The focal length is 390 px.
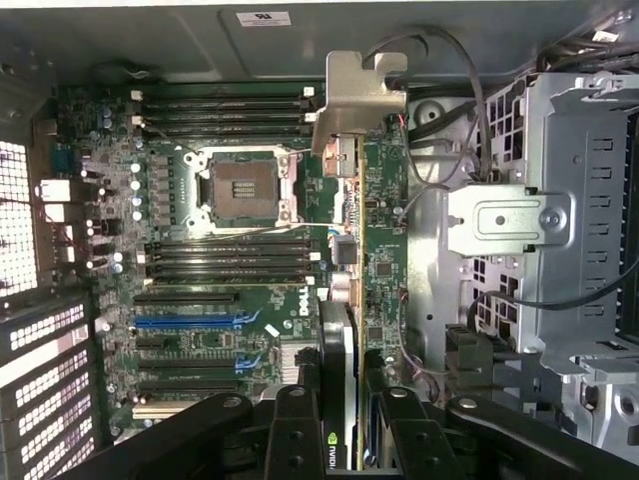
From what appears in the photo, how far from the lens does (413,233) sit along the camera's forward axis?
367mm

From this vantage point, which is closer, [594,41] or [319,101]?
[594,41]

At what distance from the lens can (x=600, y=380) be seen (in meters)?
0.227

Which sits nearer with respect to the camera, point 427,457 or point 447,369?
point 427,457

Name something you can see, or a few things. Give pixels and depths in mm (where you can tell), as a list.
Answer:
- empty processor socket (244, 191): 341 mm
- gpu (344, 250)

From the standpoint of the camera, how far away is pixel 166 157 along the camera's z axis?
33.5 centimetres

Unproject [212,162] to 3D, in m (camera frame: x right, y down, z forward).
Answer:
(-0.091, -0.071, 0.337)

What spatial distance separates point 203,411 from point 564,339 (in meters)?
0.269

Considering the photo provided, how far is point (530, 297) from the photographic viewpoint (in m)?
0.275

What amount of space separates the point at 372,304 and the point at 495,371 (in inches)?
4.47

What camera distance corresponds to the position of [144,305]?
0.348m

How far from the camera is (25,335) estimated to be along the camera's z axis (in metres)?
0.273

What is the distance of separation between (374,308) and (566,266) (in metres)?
0.153

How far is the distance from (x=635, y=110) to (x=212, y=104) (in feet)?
1.024

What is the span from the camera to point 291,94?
33.3 centimetres

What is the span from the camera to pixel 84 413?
0.339 m

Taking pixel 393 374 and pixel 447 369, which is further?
pixel 393 374

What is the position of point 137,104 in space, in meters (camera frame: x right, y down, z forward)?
(-0.148, -0.115, 0.319)
